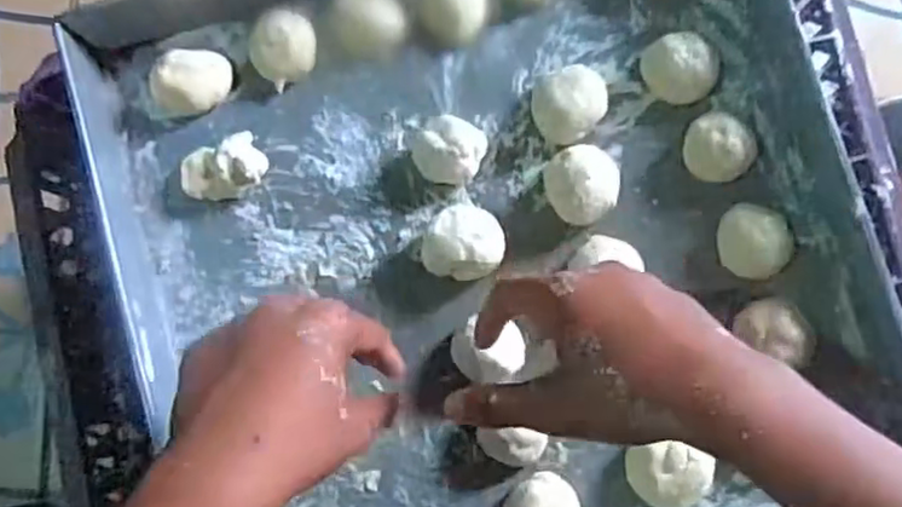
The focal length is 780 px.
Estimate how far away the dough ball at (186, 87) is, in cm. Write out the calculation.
Edge pixels: (148, 83), (233, 83)
Physical size ~ 5.9 cm
Size in the image = 233 - 148 = 85 px
Distance = focal length * physical size / size in the image = 780 * 5.9 / 85 = 54.1 cm
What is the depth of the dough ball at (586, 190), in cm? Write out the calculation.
Edge pixels: (582, 143), (582, 227)
Physical size ~ 5.6 cm
Size in the image = 227 - 143 = 84 px
Distance = focal length * physical size / size in the image = 780 * 5.6 / 84 = 52.0 cm
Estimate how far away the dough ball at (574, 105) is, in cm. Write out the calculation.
Edge pixels: (569, 65), (569, 145)
Physical size ~ 5.4 cm
Size in the image = 145 - 65 = 80 px
Distance = focal length * physical size / size in the image = 780 * 5.4 / 80 = 52.6 cm
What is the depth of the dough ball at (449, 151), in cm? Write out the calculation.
Edge pixels: (410, 149), (487, 149)
Physical size ~ 5.2 cm
Size in the image = 487 - 410 = 77 px
Distance = focal length * physical size / size in the image = 780 * 5.2 / 77 = 52.7 cm
